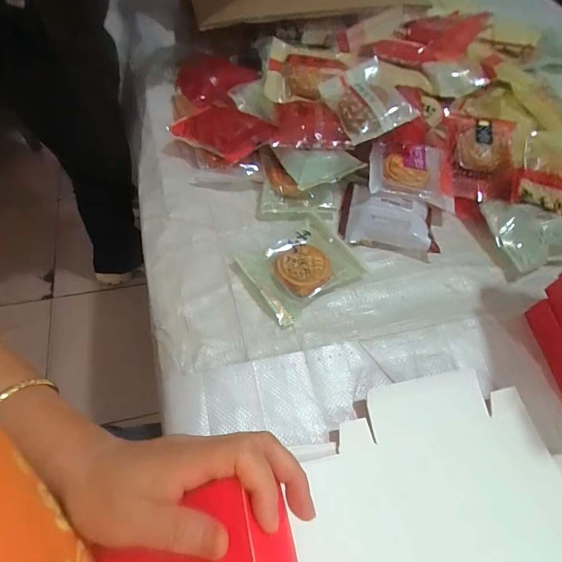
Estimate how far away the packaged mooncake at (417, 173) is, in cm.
56.1
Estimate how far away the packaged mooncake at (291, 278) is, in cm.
49.8
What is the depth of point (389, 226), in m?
0.524
